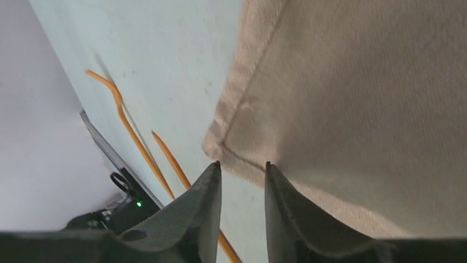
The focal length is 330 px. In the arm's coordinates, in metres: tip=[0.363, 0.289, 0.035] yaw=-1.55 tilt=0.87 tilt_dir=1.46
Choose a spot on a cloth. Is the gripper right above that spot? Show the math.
Cloth: pixel (395, 92)
Where the gripper would land: (270, 149)
Gap right in the image ≈ 0.043 m
Gap up in the image ≈ 0.060 m
Image right, in the arm's axes = (cos(yaw), sin(yaw)) = (cos(-1.55), sin(-1.55)) = (0.021, -1.000)
Image up, in the arm's axes = (-sin(yaw), cos(yaw)) = (1.000, 0.021)
Move = gap right × image right + gap up × image up = 0.043 × (0.021, -1.000) + 0.060 × (1.000, 0.021) = (0.061, -0.042) m
Goal = tip + move = (0.363, 0.289) + (0.061, -0.042) = (0.424, 0.247) m
Length of the move = √(0.061² + (-0.042)²) = 0.074 m
Lined up (within 0.02 m)? 0.074 ≥ 0.02, so no
